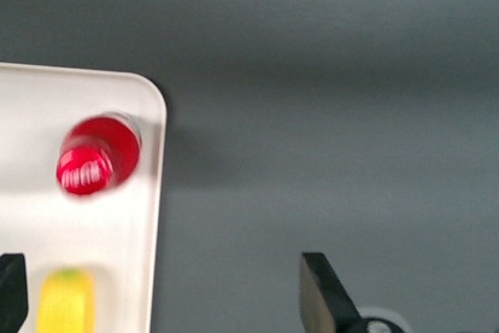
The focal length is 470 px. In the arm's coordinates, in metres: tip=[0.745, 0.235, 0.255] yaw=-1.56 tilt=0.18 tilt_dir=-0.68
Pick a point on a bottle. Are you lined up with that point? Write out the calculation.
Bottle: at (98, 155)
Where the gripper would land: (144, 165)
Offset right in the picture: about -0.034 m
Offset up in the picture: about 0.019 m
Picture right, in the arm's axes = (cos(yaw), sin(yaw)) = (cos(-1.56), sin(-1.56)) = (0.011, -1.000)
Picture up, in the arm's axes = (-sin(yaw), cos(yaw)) = (1.000, 0.011)
Move = offset right * picture right + offset up * picture up = -0.034 * (0.011, -1.000) + 0.019 * (1.000, 0.011) = (0.019, 0.034) m
Target = tip + move = (0.745, 0.235) + (0.019, 0.034) = (0.764, 0.269) m
Length of the move = sqrt(0.019^2 + 0.034^2) = 0.039 m
Lined up (within 0.02 m)? 0.039 >= 0.02, so no
